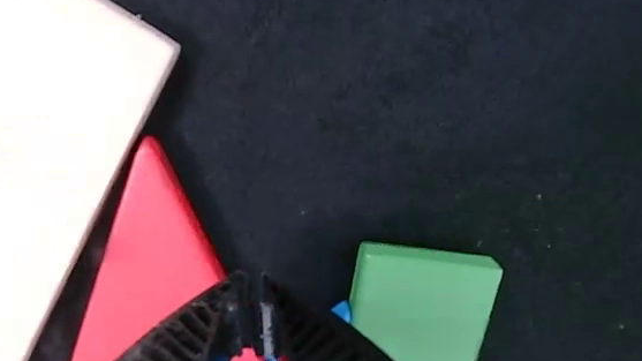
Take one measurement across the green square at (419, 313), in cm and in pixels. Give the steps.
Real size ≈ 3.7 cm
Opposite edges: (349, 303), (487, 323)
Apparent size = sqrt((487 - 349)^2 + (323 - 303)^2) = 139 px
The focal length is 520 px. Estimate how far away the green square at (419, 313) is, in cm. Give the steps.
Depth = focal length * real size / apparent size = 520 * 3.7 / 139 = 13.8 cm
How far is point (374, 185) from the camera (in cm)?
13.6
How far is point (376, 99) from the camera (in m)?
0.128
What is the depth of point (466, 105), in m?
0.129
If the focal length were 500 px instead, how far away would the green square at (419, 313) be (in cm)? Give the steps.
Depth = focal length * real size / apparent size = 500 * 3.7 / 139 = 13.3 cm
